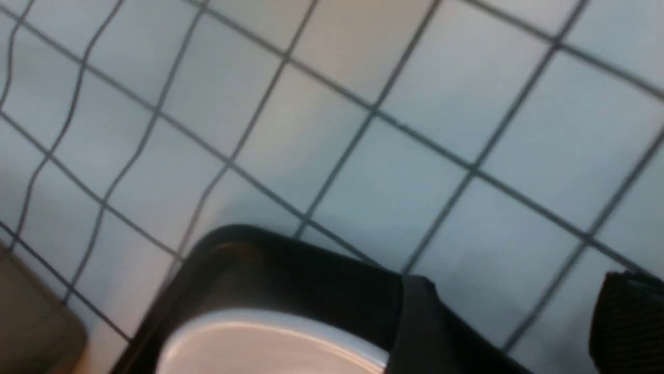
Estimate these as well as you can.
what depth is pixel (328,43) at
Around 6.1 inches
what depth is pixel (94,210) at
Around 7.6 inches
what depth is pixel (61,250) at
Around 7.9 inches
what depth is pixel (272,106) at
Around 6.4 inches
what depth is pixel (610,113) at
Around 5.1 inches
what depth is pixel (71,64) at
Around 7.5 inches
